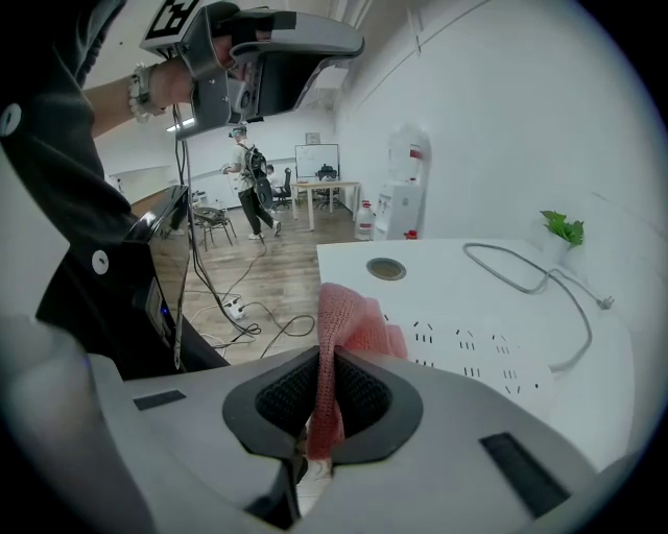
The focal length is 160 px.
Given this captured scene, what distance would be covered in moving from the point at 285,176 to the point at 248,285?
12.397 ft

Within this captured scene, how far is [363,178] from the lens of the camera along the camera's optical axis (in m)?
2.433

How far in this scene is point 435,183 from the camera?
3.210 feet

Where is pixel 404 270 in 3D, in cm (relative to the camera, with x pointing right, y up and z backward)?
(12.4, -0.2, -26.3)

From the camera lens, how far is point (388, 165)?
115.1 centimetres

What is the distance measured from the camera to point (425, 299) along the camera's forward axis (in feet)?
0.669

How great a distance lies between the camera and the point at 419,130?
35.12 inches

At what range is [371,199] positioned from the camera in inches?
90.34

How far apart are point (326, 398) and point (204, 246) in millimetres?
3234

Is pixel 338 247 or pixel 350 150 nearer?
pixel 338 247

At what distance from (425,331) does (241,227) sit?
3.604m

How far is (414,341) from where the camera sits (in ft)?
0.482

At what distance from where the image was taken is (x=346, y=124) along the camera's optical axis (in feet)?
9.056

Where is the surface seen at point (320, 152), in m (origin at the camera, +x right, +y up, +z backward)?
(-0.325, 3.118, -3.660)

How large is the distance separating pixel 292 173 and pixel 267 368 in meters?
5.169

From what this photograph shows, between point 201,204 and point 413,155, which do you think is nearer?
point 413,155

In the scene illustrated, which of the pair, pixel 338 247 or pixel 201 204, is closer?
pixel 338 247

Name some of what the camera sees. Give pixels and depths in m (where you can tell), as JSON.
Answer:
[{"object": "cloth", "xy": [346, 328], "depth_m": 0.109}, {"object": "power strip", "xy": [476, 345]}]
